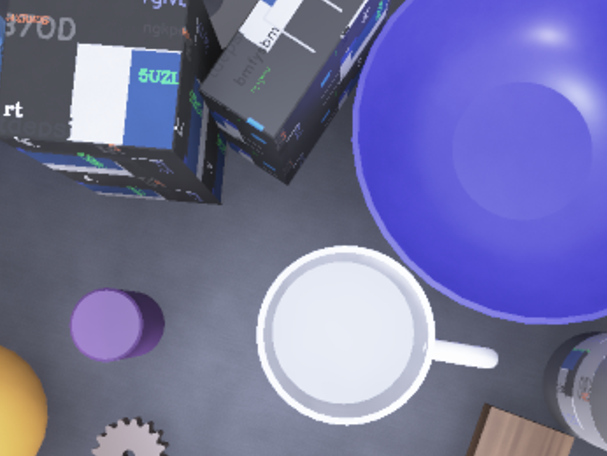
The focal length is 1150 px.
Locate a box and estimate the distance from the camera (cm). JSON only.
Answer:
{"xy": [113, 79], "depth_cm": 44.5}

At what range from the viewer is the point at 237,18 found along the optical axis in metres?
0.64

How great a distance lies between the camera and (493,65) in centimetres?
65.0

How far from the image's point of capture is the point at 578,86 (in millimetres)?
649

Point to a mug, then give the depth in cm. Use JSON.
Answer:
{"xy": [351, 335], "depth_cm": 64.3}

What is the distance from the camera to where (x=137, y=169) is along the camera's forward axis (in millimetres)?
513

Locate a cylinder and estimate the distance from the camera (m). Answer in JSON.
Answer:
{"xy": [116, 325], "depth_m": 0.570}
